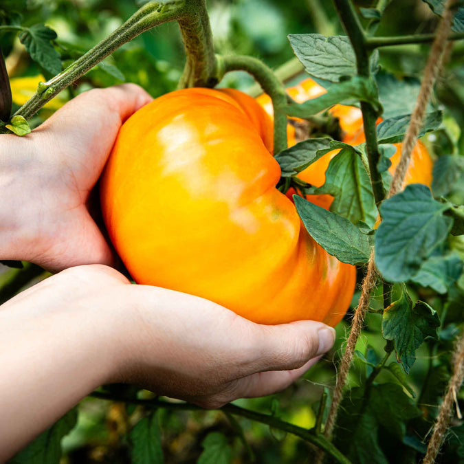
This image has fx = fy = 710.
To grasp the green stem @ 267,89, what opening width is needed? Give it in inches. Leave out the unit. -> 0.4
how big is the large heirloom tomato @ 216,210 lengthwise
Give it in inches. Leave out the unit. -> 5.5
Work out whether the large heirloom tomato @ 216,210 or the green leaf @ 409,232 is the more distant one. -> large heirloom tomato
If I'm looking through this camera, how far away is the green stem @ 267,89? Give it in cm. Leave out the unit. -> 39.9
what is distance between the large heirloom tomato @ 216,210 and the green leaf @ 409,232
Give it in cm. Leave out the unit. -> 9.5
